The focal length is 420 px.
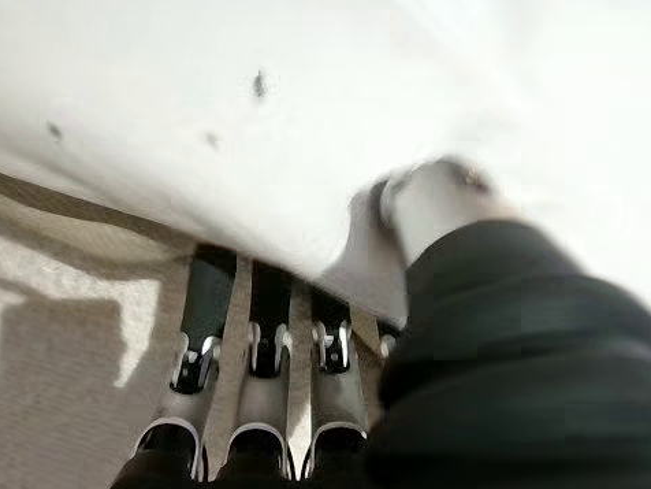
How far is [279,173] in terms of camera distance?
10.4 cm

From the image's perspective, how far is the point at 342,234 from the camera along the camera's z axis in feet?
0.34

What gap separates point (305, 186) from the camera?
104 millimetres

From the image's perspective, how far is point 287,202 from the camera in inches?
4.07

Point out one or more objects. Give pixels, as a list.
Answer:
- duvet [208, 45]

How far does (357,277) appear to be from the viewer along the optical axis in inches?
4.07
